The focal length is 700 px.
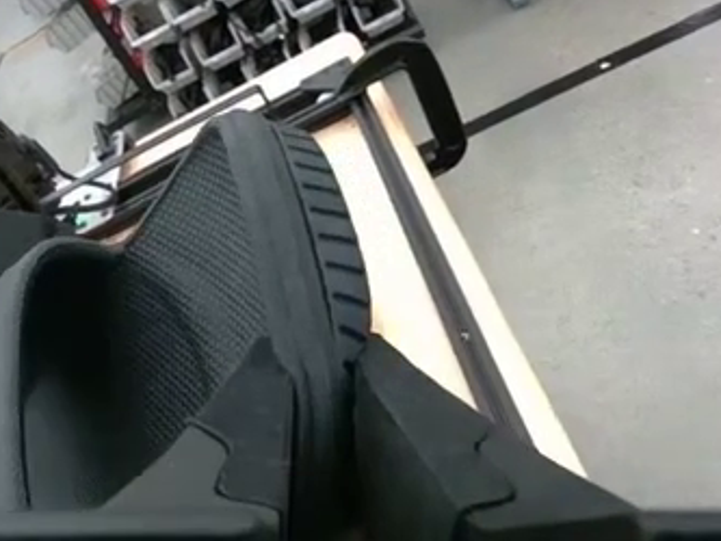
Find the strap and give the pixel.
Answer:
[18,397]

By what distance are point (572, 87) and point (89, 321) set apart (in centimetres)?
208.4

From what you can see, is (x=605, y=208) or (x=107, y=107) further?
(x=107, y=107)

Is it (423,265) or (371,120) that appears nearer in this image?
(423,265)

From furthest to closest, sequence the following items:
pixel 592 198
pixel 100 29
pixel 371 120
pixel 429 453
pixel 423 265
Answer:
pixel 100 29
pixel 592 198
pixel 371 120
pixel 423 265
pixel 429 453

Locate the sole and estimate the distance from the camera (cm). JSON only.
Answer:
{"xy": [315, 317], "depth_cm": 10.1}

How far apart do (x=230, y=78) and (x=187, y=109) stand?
0.685 feet

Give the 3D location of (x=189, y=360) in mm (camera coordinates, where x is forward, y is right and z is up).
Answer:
(122, -30, -16)

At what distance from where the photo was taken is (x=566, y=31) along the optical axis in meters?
2.254

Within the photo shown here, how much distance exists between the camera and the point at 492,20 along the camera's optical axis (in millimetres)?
2481

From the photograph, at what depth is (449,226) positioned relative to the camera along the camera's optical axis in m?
0.562

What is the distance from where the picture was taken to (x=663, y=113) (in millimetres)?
1825

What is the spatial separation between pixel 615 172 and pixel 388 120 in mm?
1210

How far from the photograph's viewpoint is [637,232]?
1.602 metres

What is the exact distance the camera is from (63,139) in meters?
3.022

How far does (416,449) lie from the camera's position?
7.5 centimetres

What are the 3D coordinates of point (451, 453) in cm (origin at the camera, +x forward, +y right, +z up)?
(7.2, 0.9, -1.8)

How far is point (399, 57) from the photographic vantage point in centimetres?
71.3

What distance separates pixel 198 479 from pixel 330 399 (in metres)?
0.036
